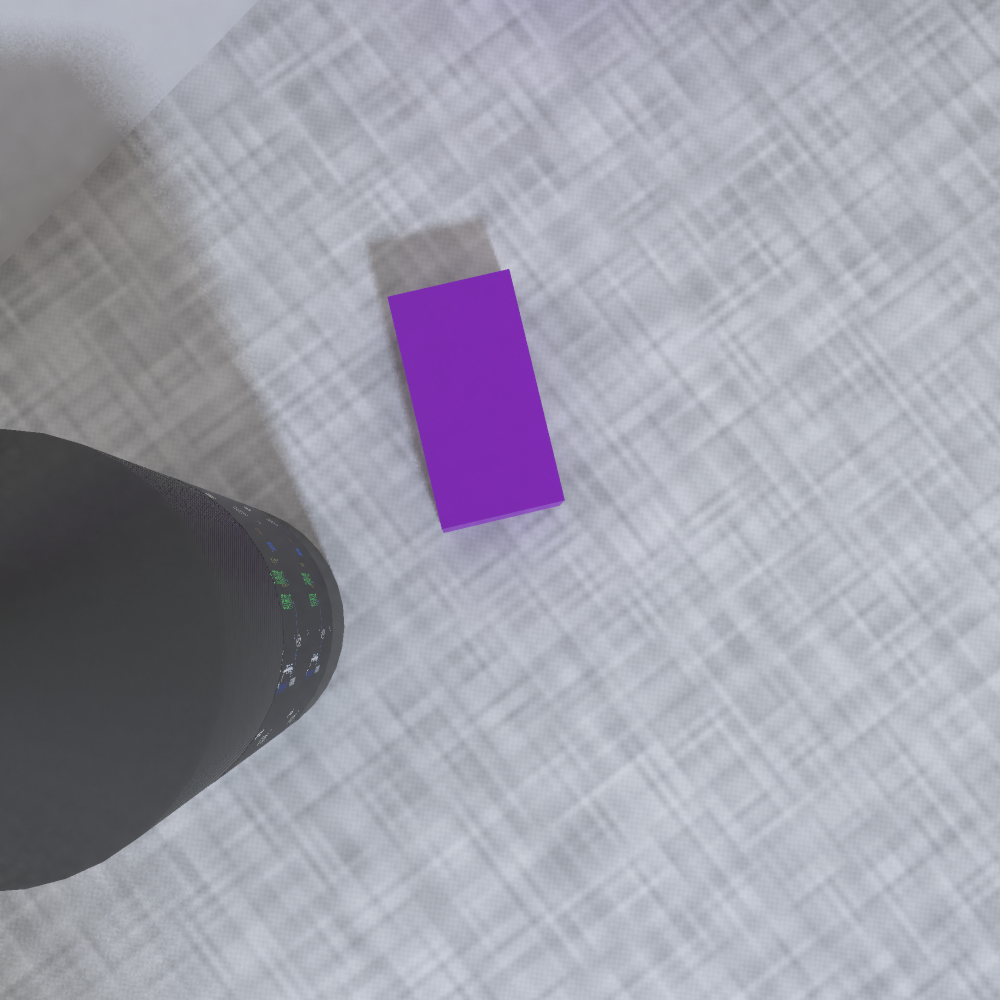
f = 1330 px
Depth estimate for the block located at (476,400), please. I need it in meters. Leave out the unit.
0.462
I'd like the distance from the camera to the surface at (45,192). I need it in meters. Leave out the unit.
0.479
For this image, determine the depth of the surface at (10,139). I need it in meters. Leave out the unit.
0.433
Depth reading at the surface at (41,43)? I need it in meters. Leave out the unit.
0.407
I'm wondering how far the surface at (579,949) is from the block located at (476,400). I need it in meters. Leave out the unit.
0.201
Guess how far the surface at (490,131) is from the lens. I need it in meters. Leave out the unit.
0.500
Along the viewing direction, how far away is the surface at (579,949)? I need it in meters. Leave out the unit.
0.480
